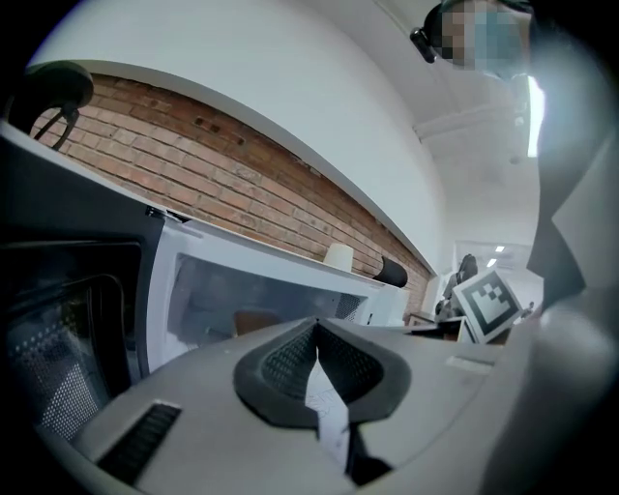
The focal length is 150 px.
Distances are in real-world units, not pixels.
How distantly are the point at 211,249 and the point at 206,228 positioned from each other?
1.9cm

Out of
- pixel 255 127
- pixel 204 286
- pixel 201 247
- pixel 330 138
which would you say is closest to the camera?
pixel 201 247

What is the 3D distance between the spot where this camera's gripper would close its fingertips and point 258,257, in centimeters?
7.8

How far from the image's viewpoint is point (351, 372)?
0.218ft

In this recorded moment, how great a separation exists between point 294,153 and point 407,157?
1133 millimetres

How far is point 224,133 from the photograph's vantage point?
0.45 meters

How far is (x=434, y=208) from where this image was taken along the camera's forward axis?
1553 mm

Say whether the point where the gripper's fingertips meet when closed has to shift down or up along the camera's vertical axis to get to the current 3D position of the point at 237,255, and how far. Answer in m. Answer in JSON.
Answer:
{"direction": "up", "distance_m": 0.045}

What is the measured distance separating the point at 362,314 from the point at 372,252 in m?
0.85

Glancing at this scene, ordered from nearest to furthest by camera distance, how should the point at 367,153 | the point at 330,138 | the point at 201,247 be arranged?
the point at 201,247
the point at 330,138
the point at 367,153

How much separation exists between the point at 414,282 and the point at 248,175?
206.5cm

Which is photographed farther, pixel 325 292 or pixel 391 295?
pixel 325 292

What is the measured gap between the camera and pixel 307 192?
0.68 meters

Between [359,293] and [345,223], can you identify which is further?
[345,223]

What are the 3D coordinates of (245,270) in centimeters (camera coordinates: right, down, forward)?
(-6.3, 2.2, 13.1)

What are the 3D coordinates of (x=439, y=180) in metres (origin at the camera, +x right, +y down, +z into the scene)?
(2.068, -1.077, 1.781)

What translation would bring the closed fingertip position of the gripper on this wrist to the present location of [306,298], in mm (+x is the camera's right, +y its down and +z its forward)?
(-22, 88, 277)

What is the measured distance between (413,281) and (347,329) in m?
2.00

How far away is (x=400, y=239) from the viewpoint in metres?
1.14

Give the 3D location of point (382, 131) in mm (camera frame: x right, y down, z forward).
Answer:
(512, -835, 824)

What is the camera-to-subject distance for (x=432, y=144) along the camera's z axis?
1455 millimetres

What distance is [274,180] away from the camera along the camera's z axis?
23.17 inches

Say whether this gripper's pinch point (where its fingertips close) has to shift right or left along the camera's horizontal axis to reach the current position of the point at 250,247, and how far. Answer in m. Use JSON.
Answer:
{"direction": "left", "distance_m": 0.065}

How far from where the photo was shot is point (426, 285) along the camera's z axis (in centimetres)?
198.3

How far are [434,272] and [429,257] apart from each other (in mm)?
557

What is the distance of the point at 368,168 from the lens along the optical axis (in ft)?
2.41

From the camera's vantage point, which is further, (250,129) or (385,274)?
(385,274)
